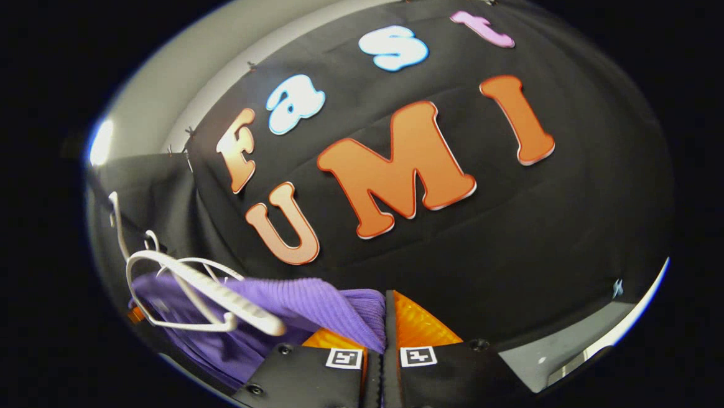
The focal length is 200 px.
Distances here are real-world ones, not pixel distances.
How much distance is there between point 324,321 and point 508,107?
612mm

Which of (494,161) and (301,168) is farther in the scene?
(301,168)

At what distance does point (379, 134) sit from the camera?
495 millimetres

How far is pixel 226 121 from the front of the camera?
686mm

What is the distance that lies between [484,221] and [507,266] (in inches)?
8.02

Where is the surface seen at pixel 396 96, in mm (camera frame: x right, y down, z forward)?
(86, -325, 455)

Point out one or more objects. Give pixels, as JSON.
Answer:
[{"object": "white hanger", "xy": [196, 290]}]

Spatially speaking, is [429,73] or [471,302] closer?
[429,73]

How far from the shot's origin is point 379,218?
546mm

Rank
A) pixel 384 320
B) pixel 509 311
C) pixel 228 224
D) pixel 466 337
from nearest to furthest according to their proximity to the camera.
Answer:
pixel 384 320, pixel 509 311, pixel 466 337, pixel 228 224

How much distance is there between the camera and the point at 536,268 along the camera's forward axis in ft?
1.41

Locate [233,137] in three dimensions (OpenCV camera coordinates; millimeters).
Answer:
(-558, -322, 678)

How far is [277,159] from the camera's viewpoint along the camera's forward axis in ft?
2.03

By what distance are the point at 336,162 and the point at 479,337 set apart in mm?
961

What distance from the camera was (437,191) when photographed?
0.48m

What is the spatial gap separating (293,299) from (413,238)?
47.8 centimetres

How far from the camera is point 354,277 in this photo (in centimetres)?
62.1

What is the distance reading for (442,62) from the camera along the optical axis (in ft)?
1.26
